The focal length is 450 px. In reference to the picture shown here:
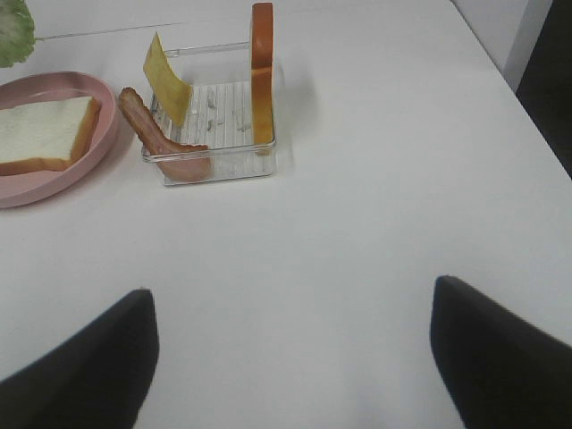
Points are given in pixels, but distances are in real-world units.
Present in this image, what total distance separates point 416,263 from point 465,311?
0.297 metres

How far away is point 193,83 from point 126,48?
141 mm

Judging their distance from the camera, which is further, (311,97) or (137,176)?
(311,97)

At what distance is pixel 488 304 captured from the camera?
0.333 ft

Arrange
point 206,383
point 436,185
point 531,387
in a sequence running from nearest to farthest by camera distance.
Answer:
point 531,387, point 206,383, point 436,185

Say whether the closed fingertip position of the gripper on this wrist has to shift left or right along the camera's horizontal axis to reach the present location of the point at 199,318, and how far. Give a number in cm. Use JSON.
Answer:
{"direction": "left", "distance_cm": 7.6}

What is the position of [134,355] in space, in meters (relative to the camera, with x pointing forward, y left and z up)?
(0.102, 0.034, -0.035)

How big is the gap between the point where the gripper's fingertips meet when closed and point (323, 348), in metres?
0.242

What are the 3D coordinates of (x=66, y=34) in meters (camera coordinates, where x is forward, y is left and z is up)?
(0.678, 0.329, 0.247)

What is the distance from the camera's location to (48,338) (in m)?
0.368

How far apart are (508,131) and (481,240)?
154 mm

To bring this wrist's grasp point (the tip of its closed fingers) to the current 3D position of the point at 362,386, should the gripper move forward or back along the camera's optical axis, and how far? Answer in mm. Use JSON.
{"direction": "forward", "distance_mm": 208}

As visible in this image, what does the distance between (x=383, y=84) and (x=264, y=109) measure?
19.2cm

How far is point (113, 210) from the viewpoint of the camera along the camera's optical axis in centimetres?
45.4

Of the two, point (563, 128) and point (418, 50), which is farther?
point (563, 128)

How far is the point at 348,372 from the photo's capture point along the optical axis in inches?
13.05

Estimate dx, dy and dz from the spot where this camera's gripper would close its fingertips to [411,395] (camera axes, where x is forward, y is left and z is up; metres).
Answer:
(0.202, -0.084, -0.099)

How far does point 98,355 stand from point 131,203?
1.291 ft

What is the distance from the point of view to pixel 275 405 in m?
0.320

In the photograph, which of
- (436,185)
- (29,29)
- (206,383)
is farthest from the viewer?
(29,29)

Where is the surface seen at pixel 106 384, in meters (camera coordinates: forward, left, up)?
(0.088, 0.035, -0.036)

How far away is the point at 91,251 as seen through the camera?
16.63 inches

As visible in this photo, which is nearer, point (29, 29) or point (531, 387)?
point (531, 387)

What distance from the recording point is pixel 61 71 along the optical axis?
56.5cm

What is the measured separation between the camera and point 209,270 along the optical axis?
1.307 ft

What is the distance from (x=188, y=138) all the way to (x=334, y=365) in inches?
12.04

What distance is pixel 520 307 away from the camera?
35.6cm
